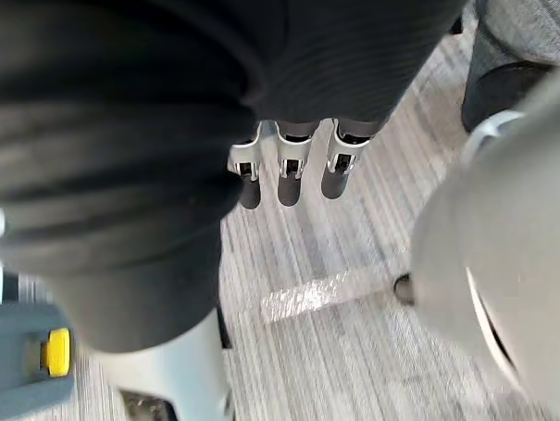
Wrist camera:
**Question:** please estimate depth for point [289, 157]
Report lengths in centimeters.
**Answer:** 14 cm.

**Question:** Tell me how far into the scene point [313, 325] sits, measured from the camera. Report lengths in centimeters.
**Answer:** 58 cm.

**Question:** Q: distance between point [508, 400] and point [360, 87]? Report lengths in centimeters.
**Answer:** 63 cm.

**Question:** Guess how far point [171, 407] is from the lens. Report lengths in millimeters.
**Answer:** 61 mm.

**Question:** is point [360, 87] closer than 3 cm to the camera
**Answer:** No.

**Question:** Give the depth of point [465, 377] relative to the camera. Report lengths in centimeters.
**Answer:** 48 cm.

